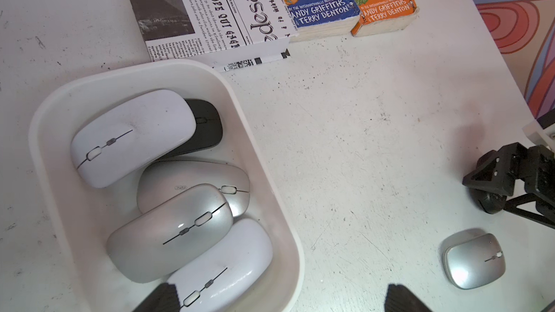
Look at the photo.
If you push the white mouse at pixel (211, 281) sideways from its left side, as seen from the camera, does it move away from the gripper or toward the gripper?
Toward the gripper.

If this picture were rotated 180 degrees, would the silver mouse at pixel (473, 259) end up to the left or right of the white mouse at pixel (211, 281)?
Left.

